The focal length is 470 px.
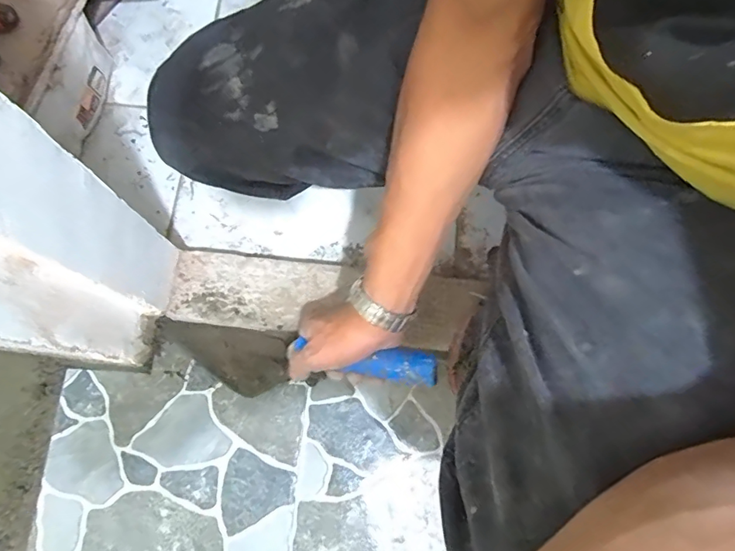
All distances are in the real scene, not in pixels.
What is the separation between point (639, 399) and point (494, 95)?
22.4cm

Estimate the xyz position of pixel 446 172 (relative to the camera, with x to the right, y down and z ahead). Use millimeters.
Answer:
(60, -79, 364)

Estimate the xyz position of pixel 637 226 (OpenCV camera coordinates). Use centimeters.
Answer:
(16.3, -3.0, 29.5)

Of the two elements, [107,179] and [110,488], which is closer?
[110,488]

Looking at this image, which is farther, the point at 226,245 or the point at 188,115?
the point at 226,245

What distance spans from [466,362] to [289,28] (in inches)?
14.55

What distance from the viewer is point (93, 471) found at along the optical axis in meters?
0.533

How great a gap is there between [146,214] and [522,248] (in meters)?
0.537

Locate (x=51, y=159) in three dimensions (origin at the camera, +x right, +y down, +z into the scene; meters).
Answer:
(-0.233, -0.085, 0.332)

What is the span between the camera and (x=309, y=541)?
52.6 cm

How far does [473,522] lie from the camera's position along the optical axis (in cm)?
22.9

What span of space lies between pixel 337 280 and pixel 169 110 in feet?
0.861

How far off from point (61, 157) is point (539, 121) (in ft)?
1.182

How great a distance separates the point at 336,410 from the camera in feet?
1.842

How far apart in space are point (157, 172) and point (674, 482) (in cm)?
68.5

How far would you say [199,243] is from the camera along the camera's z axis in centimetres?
64.2

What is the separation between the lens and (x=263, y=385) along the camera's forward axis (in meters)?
0.526

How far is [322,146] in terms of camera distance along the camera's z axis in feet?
1.394

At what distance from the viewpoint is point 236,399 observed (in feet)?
1.831

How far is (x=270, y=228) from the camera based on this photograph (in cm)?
64.2

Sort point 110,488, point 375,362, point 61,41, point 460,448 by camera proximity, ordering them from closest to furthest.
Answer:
1. point 460,448
2. point 375,362
3. point 110,488
4. point 61,41

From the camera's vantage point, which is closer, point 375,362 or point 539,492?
point 539,492

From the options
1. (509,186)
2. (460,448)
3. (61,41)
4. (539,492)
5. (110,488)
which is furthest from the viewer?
(61,41)
